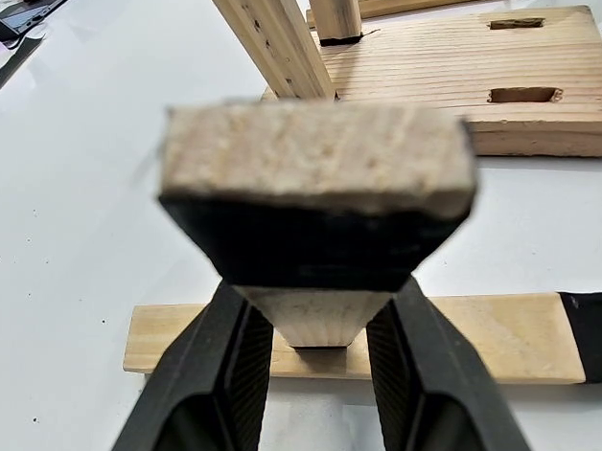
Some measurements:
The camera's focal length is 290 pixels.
Give the depth of the point at column 474, row 125 relative to the camera. Tell me briefly.
Somewhere near 18.4 cm.

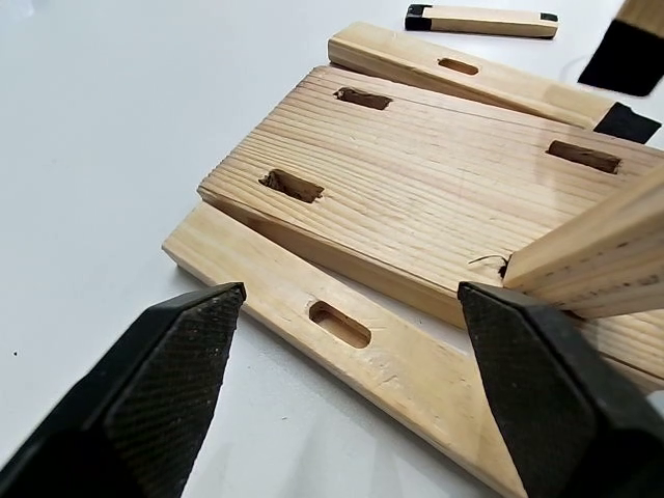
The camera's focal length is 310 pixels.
Give the depth of the point at column 149, row 334 relative to the camera. Tell me briefly.
Somewhere near 6.1 cm.

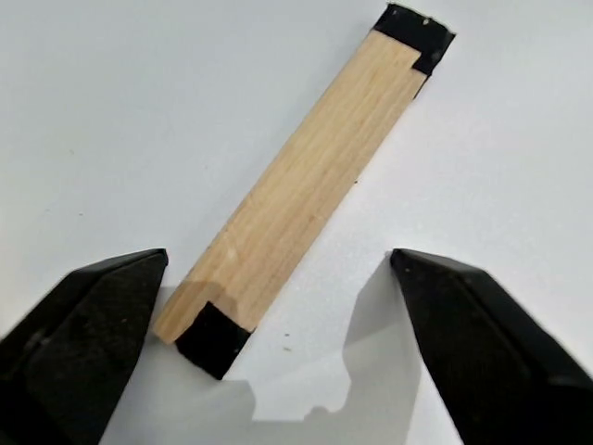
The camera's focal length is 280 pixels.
Give the depth of the short loose crossbar seen at column 306, row 176 relative to the camera. Tell me briefly.
Somewhere near 9.7 cm.

